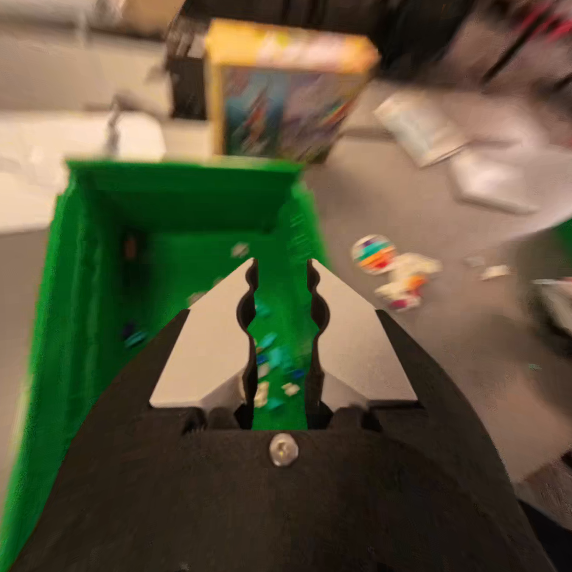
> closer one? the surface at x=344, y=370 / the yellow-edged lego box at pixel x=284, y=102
the surface at x=344, y=370
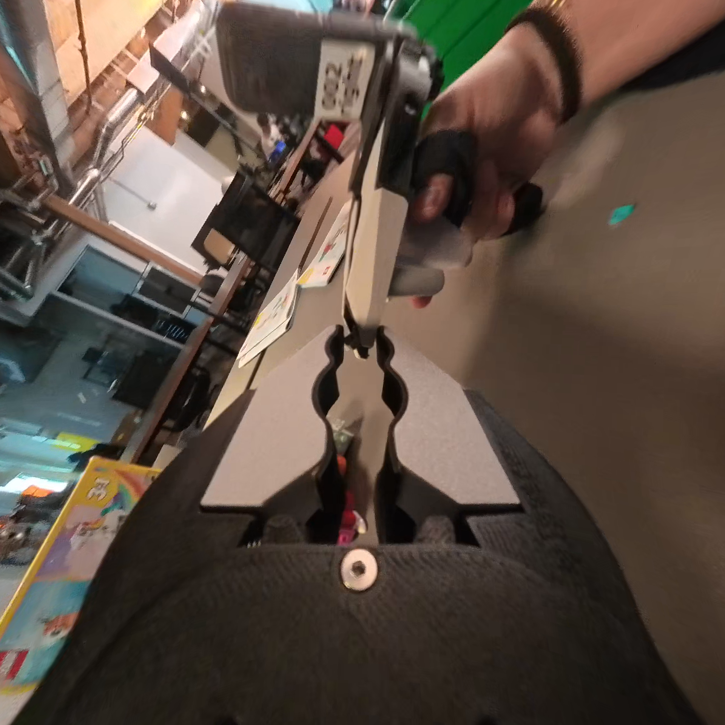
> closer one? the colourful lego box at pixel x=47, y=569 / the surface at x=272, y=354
the colourful lego box at pixel x=47, y=569
